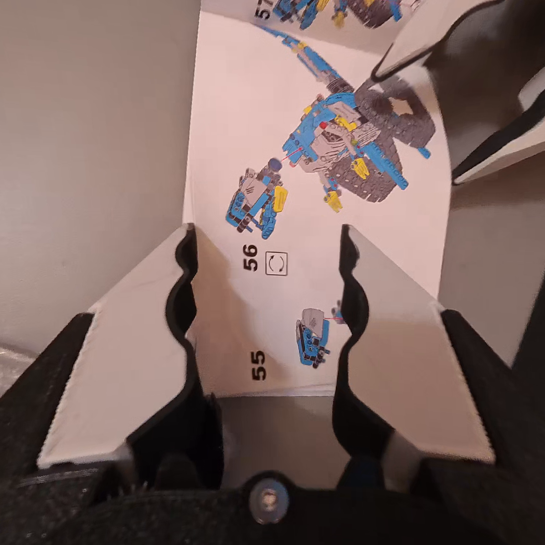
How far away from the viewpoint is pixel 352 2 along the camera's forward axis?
18.5cm

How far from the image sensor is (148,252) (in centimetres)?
16.8

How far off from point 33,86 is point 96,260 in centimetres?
8.3

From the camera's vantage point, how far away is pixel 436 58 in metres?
0.215

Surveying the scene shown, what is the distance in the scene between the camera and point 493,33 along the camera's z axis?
0.743 feet

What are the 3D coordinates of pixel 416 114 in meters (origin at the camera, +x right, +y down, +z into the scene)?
(0.082, -0.091, 0.206)

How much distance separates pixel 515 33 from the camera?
9.09 inches

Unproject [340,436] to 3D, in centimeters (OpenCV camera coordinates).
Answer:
(1.5, 3.5, 8.1)

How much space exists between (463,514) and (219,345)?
0.423 feet

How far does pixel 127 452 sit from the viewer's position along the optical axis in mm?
63

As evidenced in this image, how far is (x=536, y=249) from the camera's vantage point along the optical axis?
22.1 centimetres

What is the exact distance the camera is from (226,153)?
178 millimetres

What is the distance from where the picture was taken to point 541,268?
0.221 m

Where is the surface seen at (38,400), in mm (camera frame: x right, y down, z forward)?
(-44, 24, 70)
